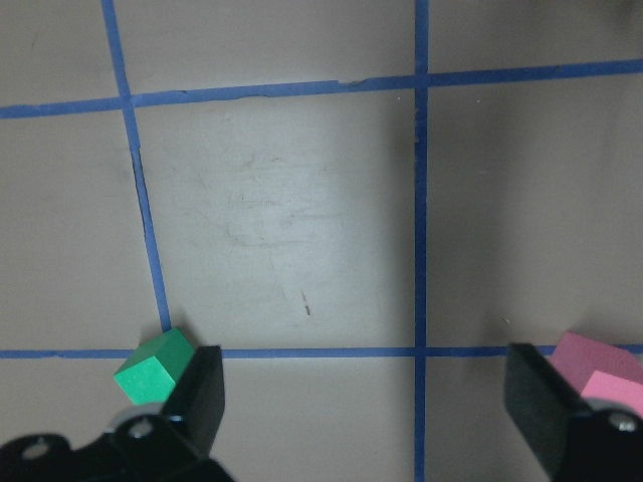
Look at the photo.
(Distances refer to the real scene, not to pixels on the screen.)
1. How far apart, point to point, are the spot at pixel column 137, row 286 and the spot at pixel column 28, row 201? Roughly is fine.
12 cm
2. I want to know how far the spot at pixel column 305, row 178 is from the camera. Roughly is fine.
39 cm
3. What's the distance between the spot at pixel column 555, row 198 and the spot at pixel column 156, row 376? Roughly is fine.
36 cm
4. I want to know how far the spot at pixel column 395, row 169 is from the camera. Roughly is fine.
38 cm
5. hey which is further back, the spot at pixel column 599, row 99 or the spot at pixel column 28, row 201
the spot at pixel column 28, row 201
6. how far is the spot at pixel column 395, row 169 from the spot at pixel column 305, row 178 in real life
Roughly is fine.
7 cm
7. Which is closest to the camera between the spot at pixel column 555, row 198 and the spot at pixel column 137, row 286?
the spot at pixel column 555, row 198
